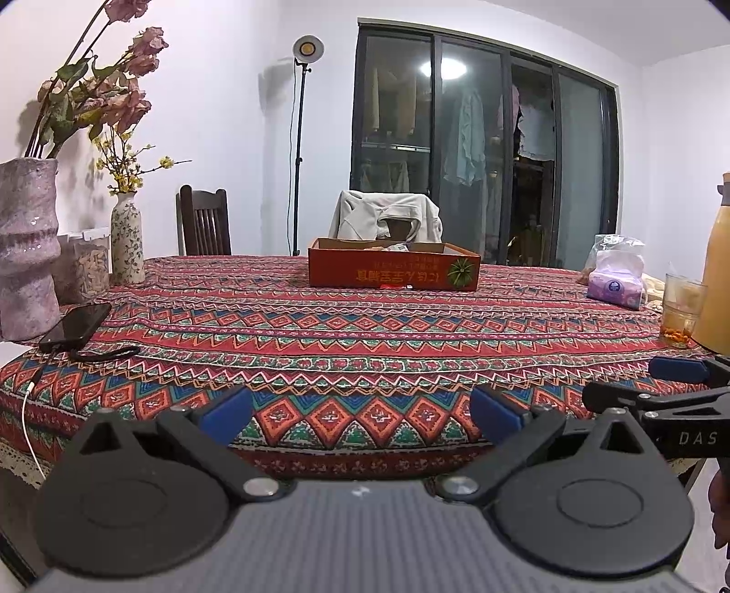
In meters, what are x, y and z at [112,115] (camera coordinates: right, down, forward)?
(-0.328, -0.249, 0.305)

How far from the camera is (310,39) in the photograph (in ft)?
4.870

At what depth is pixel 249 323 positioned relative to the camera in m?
0.403

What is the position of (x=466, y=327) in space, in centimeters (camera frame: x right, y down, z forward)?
(13.7, 2.9, 43.1)

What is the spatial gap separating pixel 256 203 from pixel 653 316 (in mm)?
2008

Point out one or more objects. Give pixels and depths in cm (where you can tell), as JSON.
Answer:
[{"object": "patterned tablecloth", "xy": [342, 338], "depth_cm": 38.0}, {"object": "shallow orange cardboard box", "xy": [393, 269], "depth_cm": 60.4}, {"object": "black phone", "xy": [75, 326], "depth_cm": 31.8}, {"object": "yellow jug", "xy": [716, 274]}]

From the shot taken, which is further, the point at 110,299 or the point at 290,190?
the point at 290,190

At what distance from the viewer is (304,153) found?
2010 millimetres

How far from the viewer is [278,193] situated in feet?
6.764

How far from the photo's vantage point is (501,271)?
871 mm

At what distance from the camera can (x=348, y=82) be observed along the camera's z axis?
6.236 feet

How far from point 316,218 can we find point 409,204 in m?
0.788

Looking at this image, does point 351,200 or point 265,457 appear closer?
point 265,457

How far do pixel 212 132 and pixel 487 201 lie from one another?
1.937 meters

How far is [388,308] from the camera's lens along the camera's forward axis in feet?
1.626

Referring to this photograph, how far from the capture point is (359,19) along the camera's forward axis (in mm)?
1762

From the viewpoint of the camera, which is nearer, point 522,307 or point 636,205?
point 522,307

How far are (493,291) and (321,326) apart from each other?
382 millimetres
